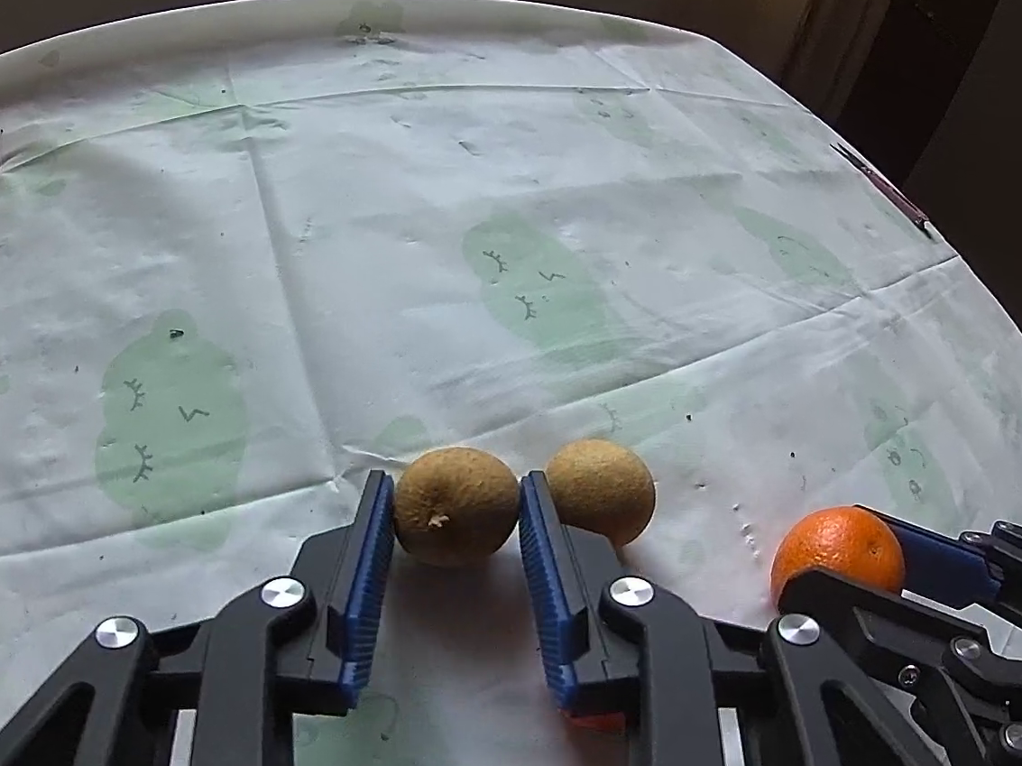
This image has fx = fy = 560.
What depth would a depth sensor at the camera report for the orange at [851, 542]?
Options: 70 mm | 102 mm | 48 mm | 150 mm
102 mm
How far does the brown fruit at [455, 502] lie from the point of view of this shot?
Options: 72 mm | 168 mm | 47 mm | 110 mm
110 mm
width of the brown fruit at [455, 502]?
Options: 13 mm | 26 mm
26 mm
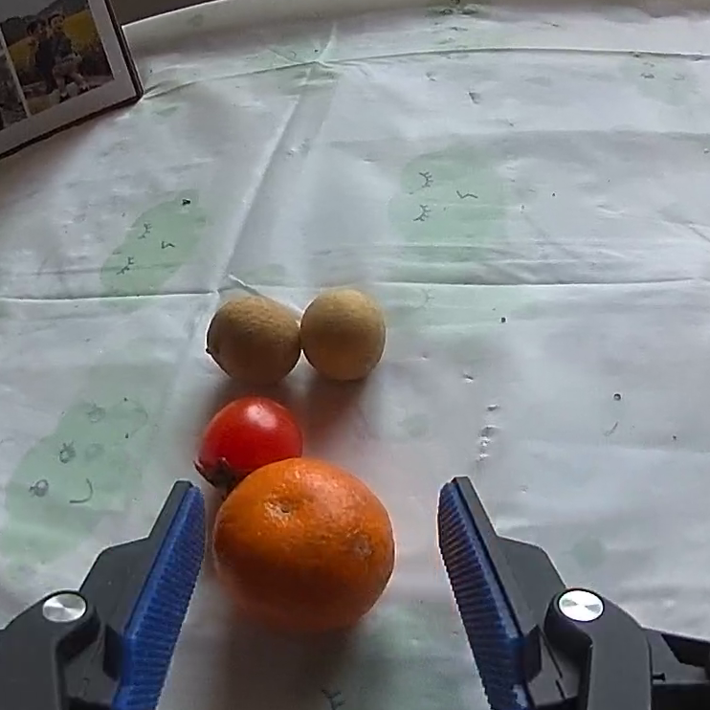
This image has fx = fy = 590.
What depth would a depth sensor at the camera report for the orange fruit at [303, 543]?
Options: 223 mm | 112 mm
112 mm
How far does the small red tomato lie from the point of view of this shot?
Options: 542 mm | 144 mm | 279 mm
144 mm
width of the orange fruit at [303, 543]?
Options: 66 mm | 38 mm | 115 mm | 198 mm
38 mm
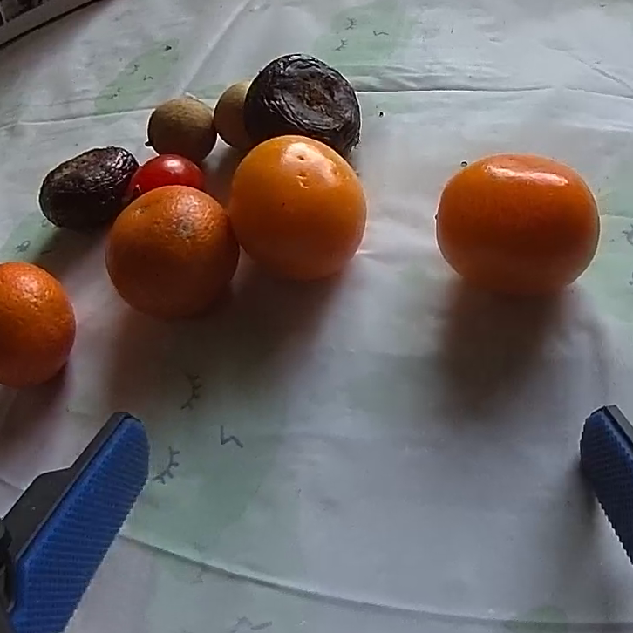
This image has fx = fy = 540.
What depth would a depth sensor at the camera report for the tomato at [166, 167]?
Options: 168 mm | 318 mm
168 mm
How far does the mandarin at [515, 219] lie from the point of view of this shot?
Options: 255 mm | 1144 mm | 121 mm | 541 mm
121 mm
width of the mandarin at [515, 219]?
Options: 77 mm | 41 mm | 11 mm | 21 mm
41 mm
